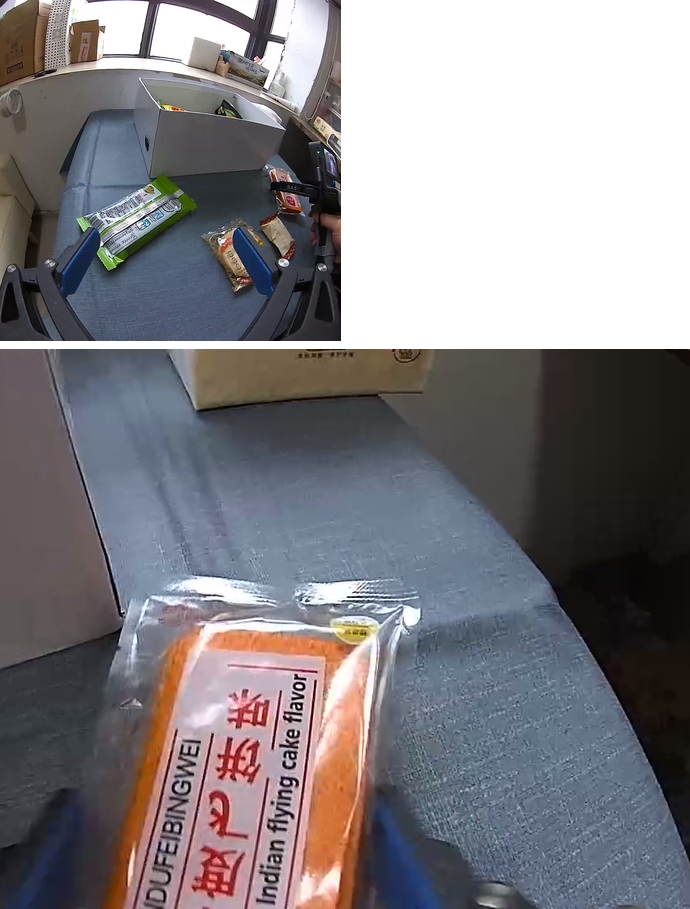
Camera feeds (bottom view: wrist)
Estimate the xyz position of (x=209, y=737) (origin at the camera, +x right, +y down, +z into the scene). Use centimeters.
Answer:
(-3.1, 2.5, 11.2)

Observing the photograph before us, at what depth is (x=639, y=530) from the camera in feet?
2.777

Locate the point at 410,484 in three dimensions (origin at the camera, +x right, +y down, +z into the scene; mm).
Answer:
(31, -64, 217)

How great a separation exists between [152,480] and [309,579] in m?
0.083

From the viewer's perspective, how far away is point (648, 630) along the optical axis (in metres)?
0.934

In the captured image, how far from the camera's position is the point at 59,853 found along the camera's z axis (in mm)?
76

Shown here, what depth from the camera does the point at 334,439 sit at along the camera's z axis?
22.9 centimetres

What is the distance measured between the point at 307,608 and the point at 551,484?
1.965ft

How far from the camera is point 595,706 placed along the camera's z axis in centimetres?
16.3

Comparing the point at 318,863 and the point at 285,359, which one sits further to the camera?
the point at 285,359

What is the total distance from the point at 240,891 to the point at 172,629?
3.32 inches

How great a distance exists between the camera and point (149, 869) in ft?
0.302

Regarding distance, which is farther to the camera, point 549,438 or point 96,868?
point 549,438

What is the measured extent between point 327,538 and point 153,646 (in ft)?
0.252

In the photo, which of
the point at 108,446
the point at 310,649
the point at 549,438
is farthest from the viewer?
the point at 549,438

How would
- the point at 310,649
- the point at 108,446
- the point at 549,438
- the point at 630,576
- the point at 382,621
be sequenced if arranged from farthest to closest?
1. the point at 630,576
2. the point at 549,438
3. the point at 108,446
4. the point at 382,621
5. the point at 310,649

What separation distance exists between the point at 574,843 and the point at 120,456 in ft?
0.756

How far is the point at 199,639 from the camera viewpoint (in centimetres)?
12.9

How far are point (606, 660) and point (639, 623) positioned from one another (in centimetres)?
17.0

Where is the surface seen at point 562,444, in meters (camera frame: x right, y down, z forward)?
(0.295, -0.237, 0.583)

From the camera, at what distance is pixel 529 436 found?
55.1 cm

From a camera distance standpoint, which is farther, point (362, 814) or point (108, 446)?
point (108, 446)

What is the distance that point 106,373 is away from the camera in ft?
0.824
